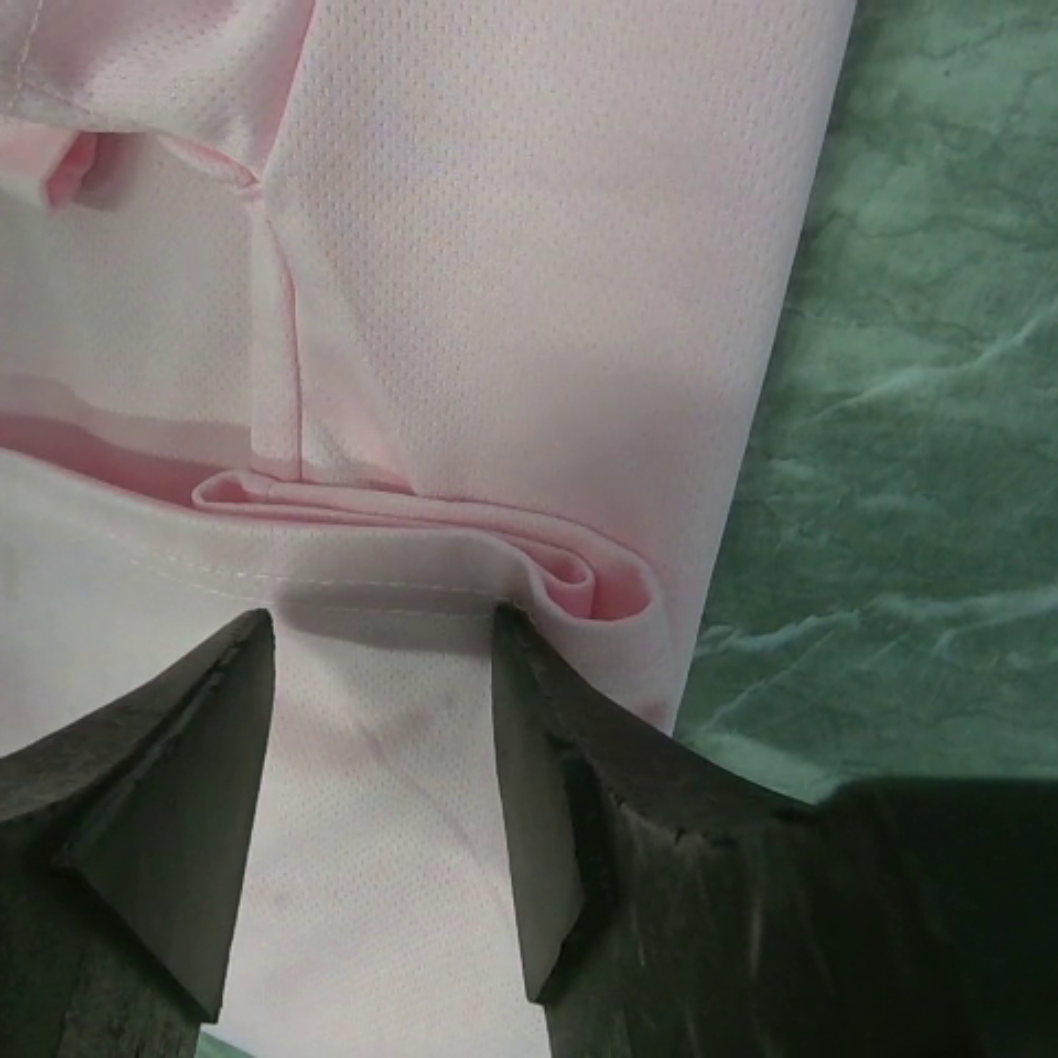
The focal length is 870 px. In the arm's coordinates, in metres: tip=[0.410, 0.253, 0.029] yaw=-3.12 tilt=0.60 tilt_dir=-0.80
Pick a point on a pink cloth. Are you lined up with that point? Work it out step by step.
Pink cloth: pixel (547, 243)
Spot straight below the gripper: (381, 629)
Offset right in the picture ≈ 0.023 m
Offset up in the picture ≈ 0.065 m
Picture right, in the arm's axes = (cos(yaw), sin(yaw)) = (cos(-3.12), sin(-3.12)) = (-1.000, -0.022)
Picture up, in the arm's axes = (-sin(yaw), cos(yaw)) = (0.022, -1.000)
Move = offset right · picture right + offset up · picture up = 0.023 · (-1.000, -0.022) + 0.065 · (0.022, -1.000) = (-0.022, -0.066) m
New position = tip + move = (0.410, 0.253) + (-0.022, -0.066) = (0.388, 0.187) m
Length of the move = √((-0.022)² + (-0.066)²) = 0.070 m
Lined up (within 0.02 m)? 0.070 ≥ 0.02, so no
